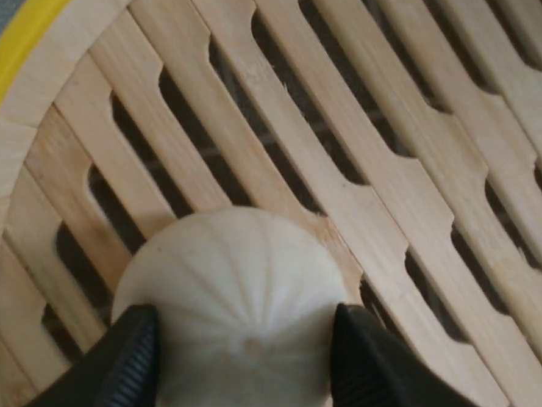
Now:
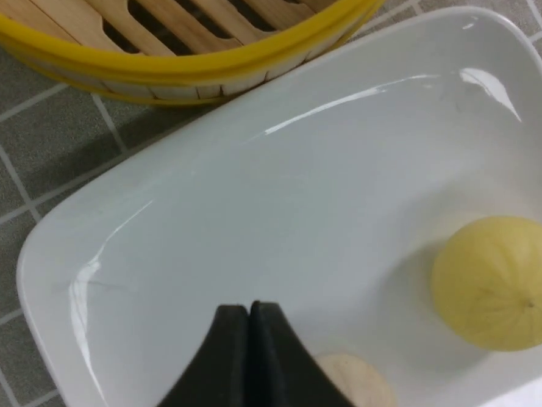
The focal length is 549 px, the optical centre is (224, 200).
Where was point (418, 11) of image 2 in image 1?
out of view
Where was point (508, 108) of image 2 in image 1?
out of view
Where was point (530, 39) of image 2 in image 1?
out of view
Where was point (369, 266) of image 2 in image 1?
out of view
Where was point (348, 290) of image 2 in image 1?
out of view
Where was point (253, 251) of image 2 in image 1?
out of view
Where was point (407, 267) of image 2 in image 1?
out of view
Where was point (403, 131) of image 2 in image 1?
out of view
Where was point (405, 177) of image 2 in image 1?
out of view
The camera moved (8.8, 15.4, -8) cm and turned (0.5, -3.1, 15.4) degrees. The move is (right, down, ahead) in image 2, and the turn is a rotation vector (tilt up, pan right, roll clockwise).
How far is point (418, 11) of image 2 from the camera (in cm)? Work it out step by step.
In image 1: out of view, so can't triangulate
Depth by eye: about 25.9 cm
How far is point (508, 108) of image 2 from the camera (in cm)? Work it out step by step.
In image 1: out of view, so can't triangulate
Depth by eye: about 25.5 cm
